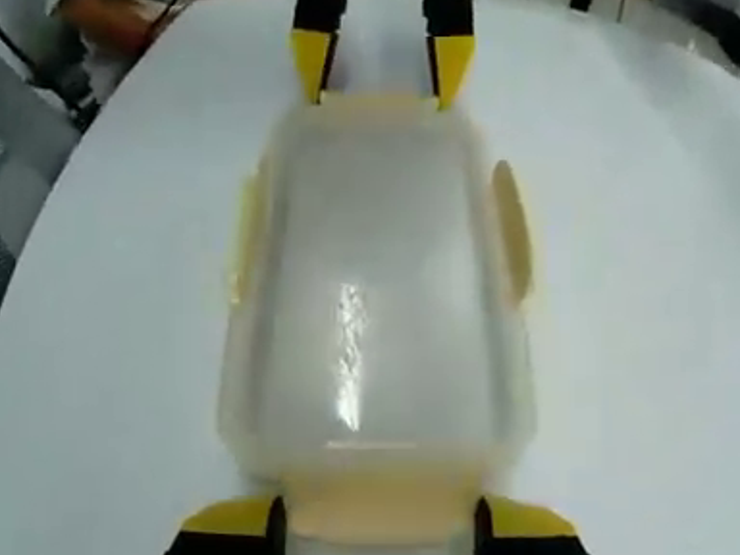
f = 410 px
Measured from the camera, the surface at (224,182) is 22 centimeters away.
The range from the camera to the surface at (471,259) is 18 centimeters.
The surface at (500,49) sits 30 centimeters from the camera.
From the lens, the surface at (307,122) is about 23 centimeters away.
